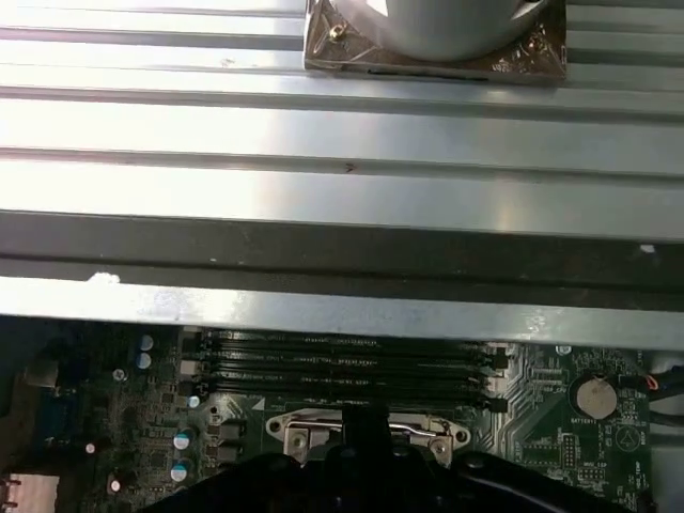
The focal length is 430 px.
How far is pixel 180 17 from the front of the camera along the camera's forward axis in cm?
26.9

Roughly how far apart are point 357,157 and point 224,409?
0.160 meters

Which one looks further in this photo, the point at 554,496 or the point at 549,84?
the point at 549,84

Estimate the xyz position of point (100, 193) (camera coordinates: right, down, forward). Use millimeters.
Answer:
(-141, -40, 248)

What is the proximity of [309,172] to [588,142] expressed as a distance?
0.557 feet

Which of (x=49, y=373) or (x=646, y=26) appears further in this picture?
(x=646, y=26)

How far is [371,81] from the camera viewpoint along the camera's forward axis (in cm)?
26.1

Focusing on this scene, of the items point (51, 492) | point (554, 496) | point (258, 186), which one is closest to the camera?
point (554, 496)

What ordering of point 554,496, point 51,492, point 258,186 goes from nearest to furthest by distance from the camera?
point 554,496 < point 51,492 < point 258,186

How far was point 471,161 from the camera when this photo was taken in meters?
0.255

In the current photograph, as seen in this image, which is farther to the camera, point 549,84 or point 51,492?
point 549,84

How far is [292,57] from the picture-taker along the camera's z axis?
26.4 cm

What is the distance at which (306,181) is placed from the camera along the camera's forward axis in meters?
0.253

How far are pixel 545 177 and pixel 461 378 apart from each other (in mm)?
133

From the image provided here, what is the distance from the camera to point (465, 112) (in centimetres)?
26.0

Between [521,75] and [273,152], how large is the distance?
0.157 meters

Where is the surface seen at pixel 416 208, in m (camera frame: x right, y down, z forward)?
(0.045, -0.030, 0.247)

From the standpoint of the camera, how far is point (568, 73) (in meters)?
0.262

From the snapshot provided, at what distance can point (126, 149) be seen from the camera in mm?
255

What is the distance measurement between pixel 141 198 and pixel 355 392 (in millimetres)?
165

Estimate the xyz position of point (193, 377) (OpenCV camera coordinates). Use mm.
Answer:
(-71, 57, 205)

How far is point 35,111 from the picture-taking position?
25.8cm

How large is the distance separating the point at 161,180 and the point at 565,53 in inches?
10.08
